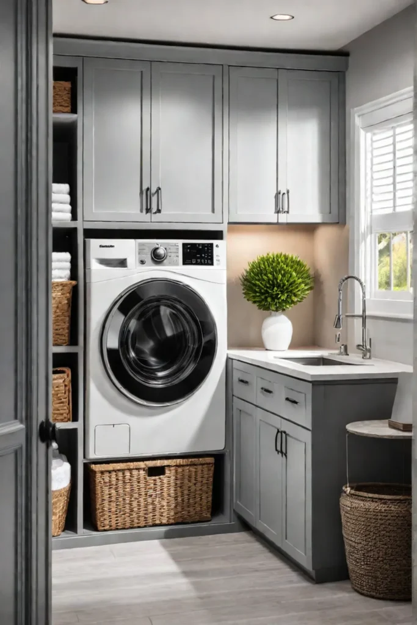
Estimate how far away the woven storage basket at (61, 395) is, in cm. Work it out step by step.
Endpoints: (61, 367), (61, 422)
Real size ≈ 28.6 cm
Size in the image = 422 − 367 = 55 px
Focal length ≈ 770 px
Distance = focal length × real size / size in the image = 770 × 28.6 / 55 = 400.4 cm
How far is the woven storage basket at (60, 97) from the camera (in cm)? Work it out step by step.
Endpoints: (62, 81), (62, 113)
Real size ≈ 16.8 cm
Size in the image = 113 − 81 = 32 px
Distance = focal length × real size / size in the image = 770 × 16.8 / 32 = 404.2 cm
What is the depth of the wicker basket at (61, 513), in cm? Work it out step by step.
Endpoints: (61, 489), (59, 536)
Real size ≈ 24.1 cm
Size in the image = √((61 − 59)² + (536 − 489)²) = 47 px
Distance = focal length × real size / size in the image = 770 × 24.1 / 47 = 394.8 cm
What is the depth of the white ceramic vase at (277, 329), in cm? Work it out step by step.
Endpoints: (277, 312), (277, 351)
Real size ≈ 22.1 cm
Size in the image = 351 − 312 = 39 px
Distance = focal length × real size / size in the image = 770 × 22.1 / 39 = 436.3 cm
